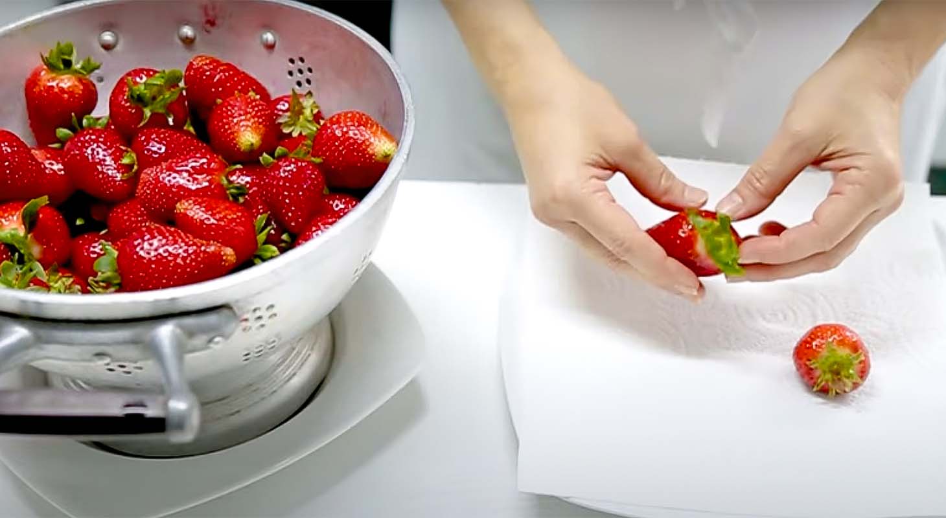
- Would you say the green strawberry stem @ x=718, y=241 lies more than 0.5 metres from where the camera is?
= Yep
